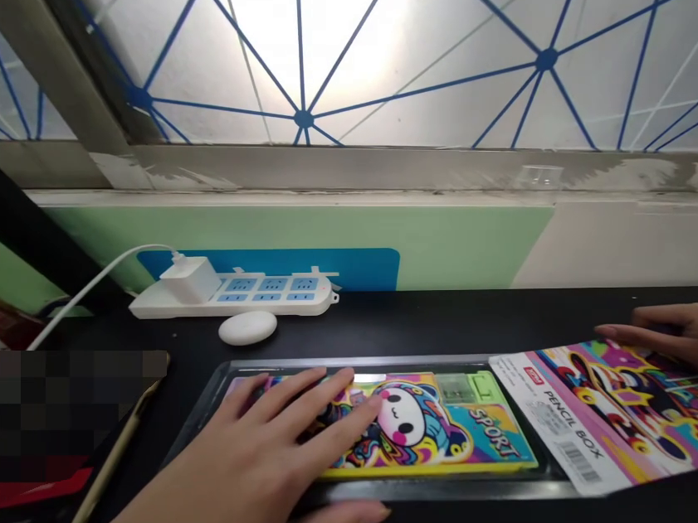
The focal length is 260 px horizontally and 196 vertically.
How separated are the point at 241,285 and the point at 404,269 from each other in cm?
23.5

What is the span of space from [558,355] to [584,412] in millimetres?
60

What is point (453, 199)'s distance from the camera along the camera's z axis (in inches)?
12.40

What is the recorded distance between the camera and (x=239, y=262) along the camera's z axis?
0.384 m

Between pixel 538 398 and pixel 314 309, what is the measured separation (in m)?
0.246

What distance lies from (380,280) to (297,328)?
14.8 cm

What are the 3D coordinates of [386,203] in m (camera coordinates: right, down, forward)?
(0.045, -0.091, 0.304)

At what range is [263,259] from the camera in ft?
1.239

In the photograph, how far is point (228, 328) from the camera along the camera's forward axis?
0.301 m

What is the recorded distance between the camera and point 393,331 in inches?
12.95

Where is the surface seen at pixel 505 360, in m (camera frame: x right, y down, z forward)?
(0.146, 0.122, 0.232)

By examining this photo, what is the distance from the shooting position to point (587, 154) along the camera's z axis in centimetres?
32.0

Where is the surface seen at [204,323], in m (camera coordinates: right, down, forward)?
(-0.173, 0.100, 0.334)

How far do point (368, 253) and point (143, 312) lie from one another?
0.291 meters

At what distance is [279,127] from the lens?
315 mm

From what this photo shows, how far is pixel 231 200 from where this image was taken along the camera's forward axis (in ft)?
1.129

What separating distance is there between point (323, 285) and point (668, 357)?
14.14 inches

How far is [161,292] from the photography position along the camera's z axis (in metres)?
0.353
